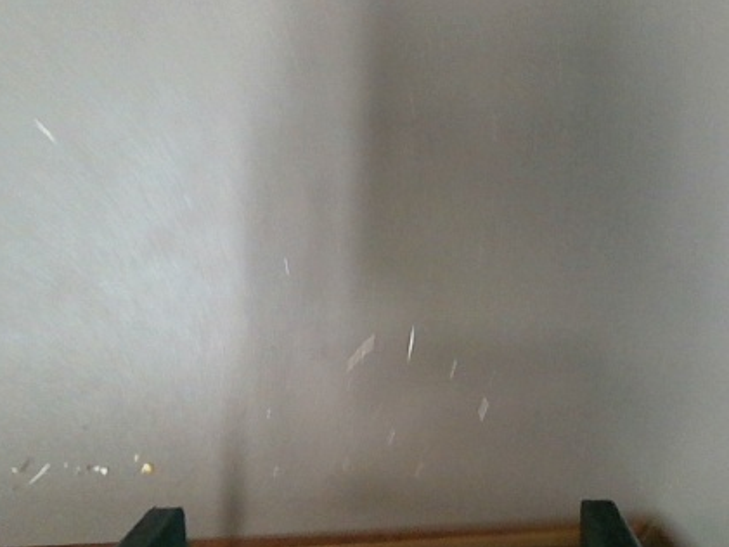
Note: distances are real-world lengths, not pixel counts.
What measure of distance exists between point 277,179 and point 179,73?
0.179 feet

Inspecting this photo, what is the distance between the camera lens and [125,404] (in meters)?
0.29

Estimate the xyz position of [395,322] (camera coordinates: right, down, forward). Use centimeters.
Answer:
(1.4, 2.2, 30.0)

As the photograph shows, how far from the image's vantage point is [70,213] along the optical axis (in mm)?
274

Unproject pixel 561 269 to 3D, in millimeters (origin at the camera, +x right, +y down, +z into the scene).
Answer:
(91, -2, 302)

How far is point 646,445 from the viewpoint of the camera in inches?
12.91

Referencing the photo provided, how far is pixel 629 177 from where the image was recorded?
0.969 feet

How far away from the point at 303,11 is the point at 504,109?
0.09 m

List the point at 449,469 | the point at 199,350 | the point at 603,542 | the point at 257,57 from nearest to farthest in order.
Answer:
the point at 603,542 → the point at 257,57 → the point at 199,350 → the point at 449,469

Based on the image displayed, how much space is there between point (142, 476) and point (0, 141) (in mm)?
149

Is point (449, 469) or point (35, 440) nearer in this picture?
point (35, 440)

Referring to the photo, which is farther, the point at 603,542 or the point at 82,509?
the point at 82,509

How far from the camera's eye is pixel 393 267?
0.29 meters

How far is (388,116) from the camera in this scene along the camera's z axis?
0.28 m

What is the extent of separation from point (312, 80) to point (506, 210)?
9.9 centimetres

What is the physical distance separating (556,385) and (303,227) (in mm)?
141

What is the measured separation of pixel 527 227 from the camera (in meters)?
0.30

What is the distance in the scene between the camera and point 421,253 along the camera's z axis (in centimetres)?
29.4

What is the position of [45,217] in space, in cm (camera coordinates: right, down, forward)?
(-12.3, -2.2, 27.4)

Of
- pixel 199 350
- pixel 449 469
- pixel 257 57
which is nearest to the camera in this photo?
pixel 257 57

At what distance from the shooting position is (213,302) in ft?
0.95

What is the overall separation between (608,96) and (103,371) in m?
0.25

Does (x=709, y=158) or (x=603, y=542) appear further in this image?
(x=709, y=158)
